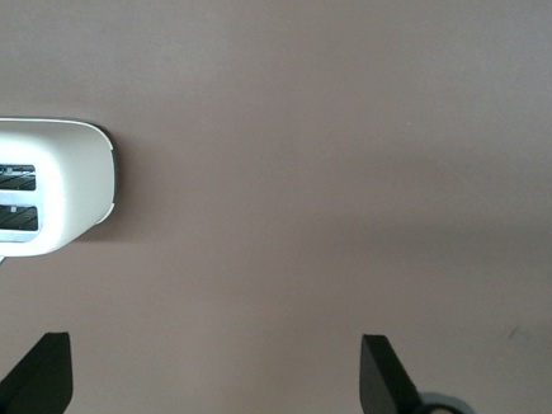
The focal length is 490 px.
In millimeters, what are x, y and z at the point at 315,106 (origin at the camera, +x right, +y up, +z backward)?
(48, 126, -610)

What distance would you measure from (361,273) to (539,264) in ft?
0.76

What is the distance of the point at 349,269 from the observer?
25.98 inches

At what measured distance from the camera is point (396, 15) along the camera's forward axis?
58.6 cm

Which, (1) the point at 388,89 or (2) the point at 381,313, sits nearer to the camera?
(1) the point at 388,89

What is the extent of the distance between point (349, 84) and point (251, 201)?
0.626 feet

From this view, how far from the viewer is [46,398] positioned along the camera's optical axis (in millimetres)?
134

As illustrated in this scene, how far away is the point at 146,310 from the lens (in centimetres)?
67.1

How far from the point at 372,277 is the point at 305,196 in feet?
0.46

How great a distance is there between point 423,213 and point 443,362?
21.0 cm

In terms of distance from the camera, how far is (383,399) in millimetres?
128

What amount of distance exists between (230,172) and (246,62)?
13.8 cm

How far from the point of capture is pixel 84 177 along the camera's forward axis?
521 millimetres

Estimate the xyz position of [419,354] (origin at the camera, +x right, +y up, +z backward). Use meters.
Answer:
(0.193, -0.199, -0.688)

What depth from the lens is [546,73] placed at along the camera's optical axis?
0.60 m

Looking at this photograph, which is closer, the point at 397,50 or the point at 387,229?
the point at 397,50

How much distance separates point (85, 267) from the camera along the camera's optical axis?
65.6cm

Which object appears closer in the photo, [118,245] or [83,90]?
[83,90]

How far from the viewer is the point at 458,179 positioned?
634 millimetres

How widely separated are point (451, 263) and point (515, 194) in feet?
0.39

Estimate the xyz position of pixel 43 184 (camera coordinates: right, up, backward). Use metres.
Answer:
(-0.230, 0.022, -0.472)
